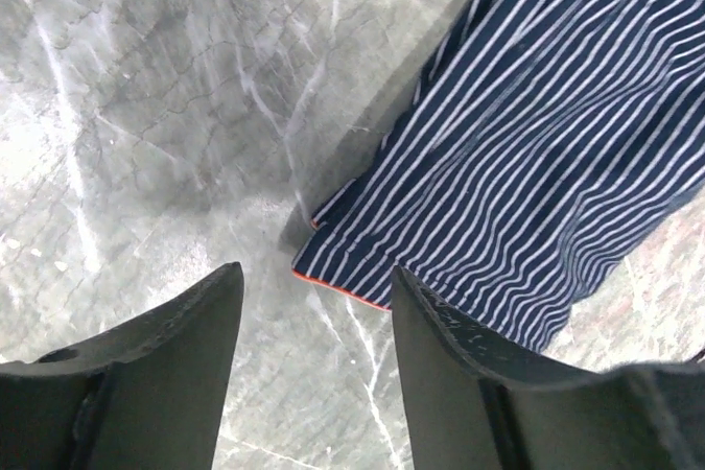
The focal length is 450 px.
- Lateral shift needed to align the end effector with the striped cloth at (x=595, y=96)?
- 0.115 metres to the right.
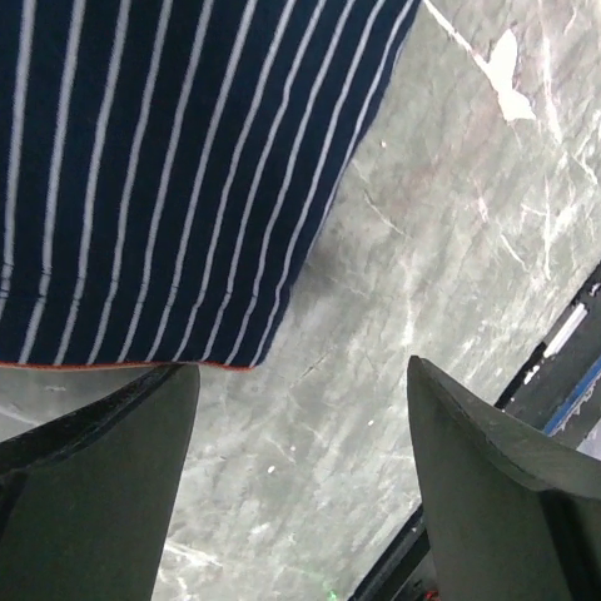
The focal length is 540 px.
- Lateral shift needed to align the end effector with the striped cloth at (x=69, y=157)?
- 0.044 metres to the left.
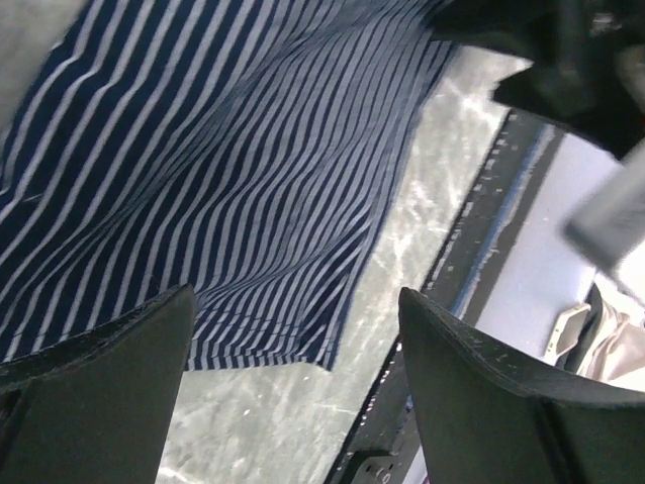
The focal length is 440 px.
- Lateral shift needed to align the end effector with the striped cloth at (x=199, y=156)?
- 0.039 metres to the left.
